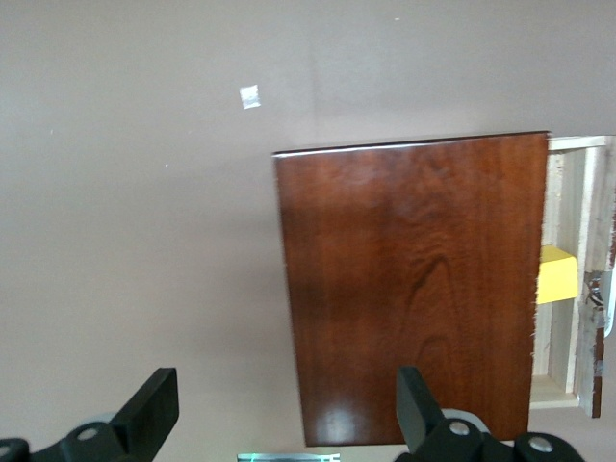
Please identify which of pixel x=64, y=30 and pixel x=444, y=313 is nearest the camera.
pixel x=444, y=313
What is the Euclidean distance between pixel x=169, y=251 and pixel x=517, y=343?
507 mm
How far is pixel x=477, y=399 to pixel x=425, y=425?
360 mm
Say which is nearer to the lens: pixel x=155, y=325 or pixel x=477, y=399.
pixel x=477, y=399
